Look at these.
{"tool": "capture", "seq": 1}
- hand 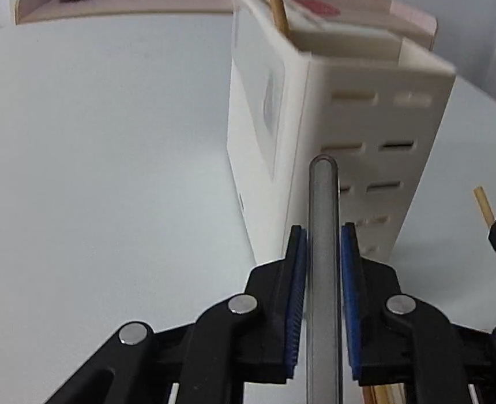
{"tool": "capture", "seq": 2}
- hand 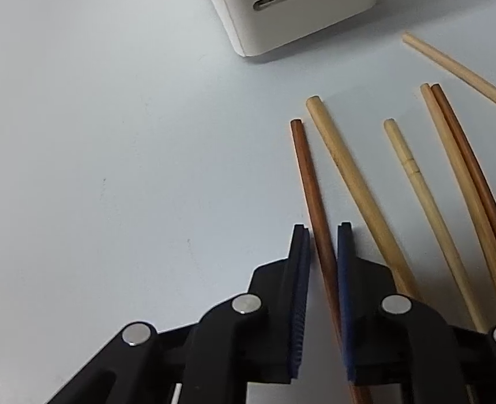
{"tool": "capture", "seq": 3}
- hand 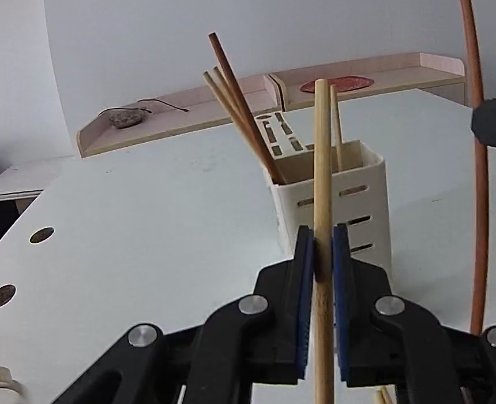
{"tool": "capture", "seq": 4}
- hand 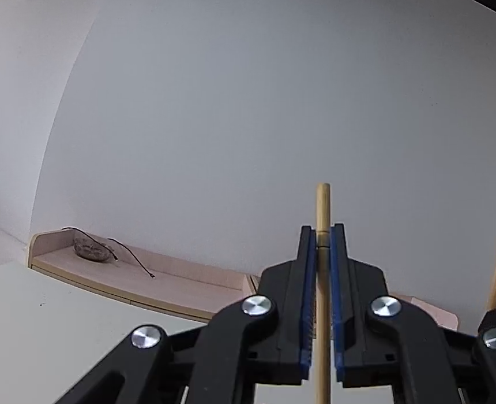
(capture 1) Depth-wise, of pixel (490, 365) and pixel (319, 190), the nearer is pixel (490, 365).
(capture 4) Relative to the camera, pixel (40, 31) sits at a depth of 163.3 cm.
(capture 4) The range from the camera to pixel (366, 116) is 149.7 cm.
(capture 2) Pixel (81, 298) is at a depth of 17.5 cm.
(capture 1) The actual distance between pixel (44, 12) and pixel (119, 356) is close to 125.4 cm.
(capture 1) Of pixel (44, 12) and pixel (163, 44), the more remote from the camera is pixel (44, 12).
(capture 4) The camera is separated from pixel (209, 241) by 147.5 cm.
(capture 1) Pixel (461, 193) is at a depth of 34.3 cm.
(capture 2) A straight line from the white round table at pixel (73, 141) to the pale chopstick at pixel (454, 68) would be 22.8 cm long.
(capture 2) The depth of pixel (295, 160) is 16.6 cm.
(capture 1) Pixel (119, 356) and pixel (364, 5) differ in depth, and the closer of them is pixel (119, 356).
